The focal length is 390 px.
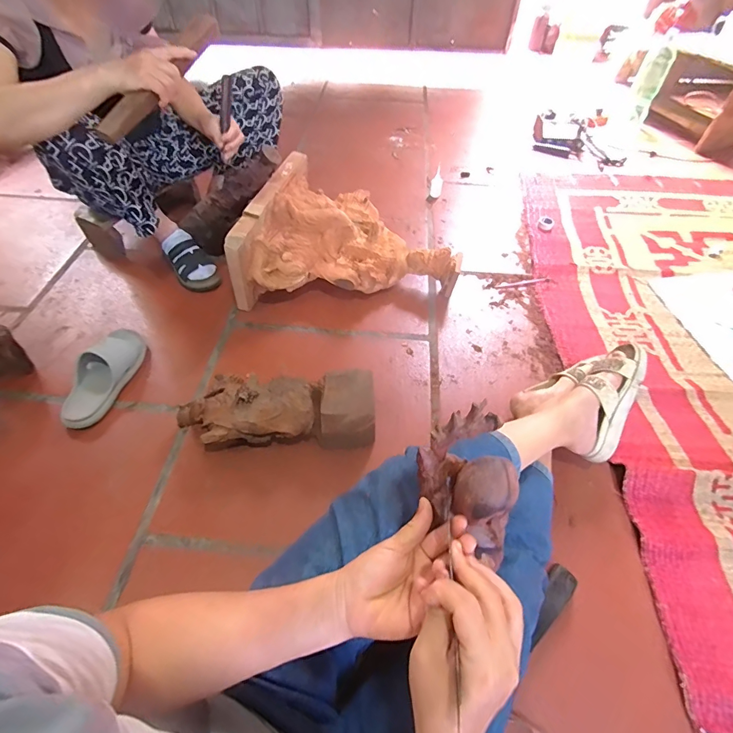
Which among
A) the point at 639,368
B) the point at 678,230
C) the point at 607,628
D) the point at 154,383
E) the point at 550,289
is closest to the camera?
the point at 607,628

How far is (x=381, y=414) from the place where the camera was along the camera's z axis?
0.822 m

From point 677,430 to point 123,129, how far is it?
1196mm

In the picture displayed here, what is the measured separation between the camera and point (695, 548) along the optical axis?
0.670m

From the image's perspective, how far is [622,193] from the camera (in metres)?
1.378

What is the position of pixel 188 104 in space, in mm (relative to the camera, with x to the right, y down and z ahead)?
(-414, -609, 917)

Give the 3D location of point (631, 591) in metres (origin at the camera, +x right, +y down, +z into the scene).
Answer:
(0.423, 0.359, 0.629)

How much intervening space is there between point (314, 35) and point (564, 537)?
238.1cm

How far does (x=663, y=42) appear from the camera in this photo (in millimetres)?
1477

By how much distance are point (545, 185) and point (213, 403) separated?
1342 millimetres

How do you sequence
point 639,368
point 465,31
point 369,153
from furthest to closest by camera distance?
1. point 465,31
2. point 369,153
3. point 639,368

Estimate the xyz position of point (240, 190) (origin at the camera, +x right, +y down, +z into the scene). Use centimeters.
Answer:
(-30.6, -42.8, 95.9)

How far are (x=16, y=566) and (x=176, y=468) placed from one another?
269 millimetres

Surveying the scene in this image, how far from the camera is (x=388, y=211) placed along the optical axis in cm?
127.6

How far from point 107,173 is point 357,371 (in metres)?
0.637

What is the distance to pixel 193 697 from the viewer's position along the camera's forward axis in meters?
0.317

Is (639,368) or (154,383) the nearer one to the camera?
(639,368)

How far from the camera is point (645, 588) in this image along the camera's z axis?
635 millimetres

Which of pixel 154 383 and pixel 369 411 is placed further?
pixel 154 383

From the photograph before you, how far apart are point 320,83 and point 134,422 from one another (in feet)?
6.384

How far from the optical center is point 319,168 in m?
1.436

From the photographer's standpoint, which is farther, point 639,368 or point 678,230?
point 678,230

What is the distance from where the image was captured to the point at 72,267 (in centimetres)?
110.1
